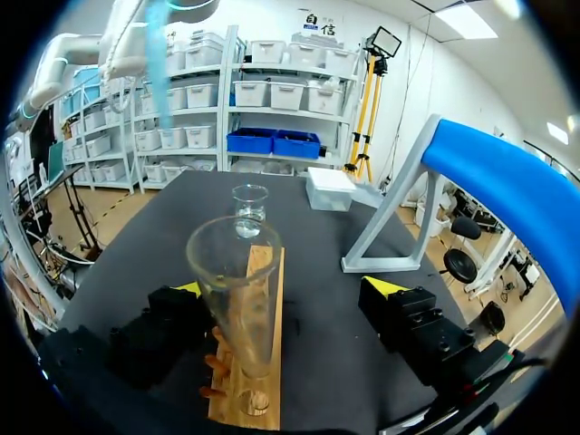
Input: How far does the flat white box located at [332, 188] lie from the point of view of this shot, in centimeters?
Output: approximately 43.9 cm
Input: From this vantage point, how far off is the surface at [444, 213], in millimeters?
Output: approximately 1693 mm
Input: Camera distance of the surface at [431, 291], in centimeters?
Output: approximately 26.2 cm
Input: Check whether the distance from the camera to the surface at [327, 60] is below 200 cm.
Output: yes
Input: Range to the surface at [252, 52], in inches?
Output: approximately 46.4 in
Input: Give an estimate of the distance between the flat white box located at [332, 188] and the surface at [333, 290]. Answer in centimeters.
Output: approximately 24.5 cm
